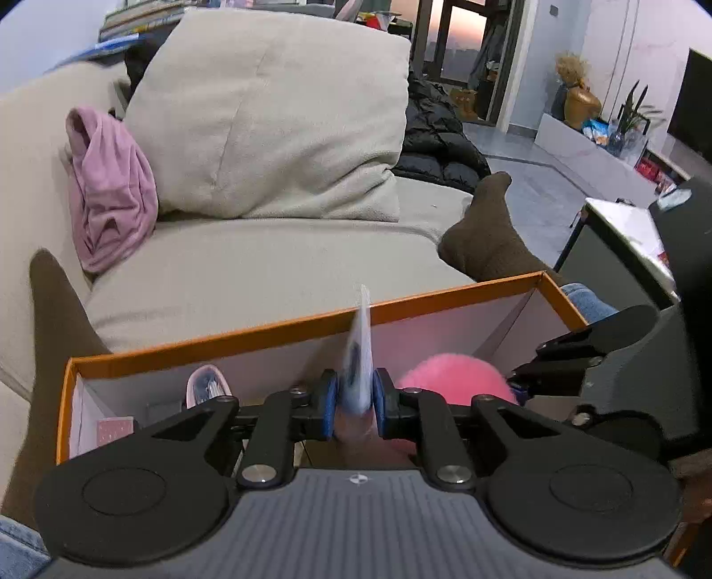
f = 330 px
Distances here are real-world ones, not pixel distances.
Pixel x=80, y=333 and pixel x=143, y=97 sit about 34.8 cm from each other.
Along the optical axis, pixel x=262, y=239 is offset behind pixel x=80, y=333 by 13.8 cm.
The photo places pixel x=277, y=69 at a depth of 38.0 cm.
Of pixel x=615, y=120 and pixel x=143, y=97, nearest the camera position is pixel x=143, y=97.
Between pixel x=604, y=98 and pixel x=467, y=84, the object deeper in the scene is pixel x=467, y=84.
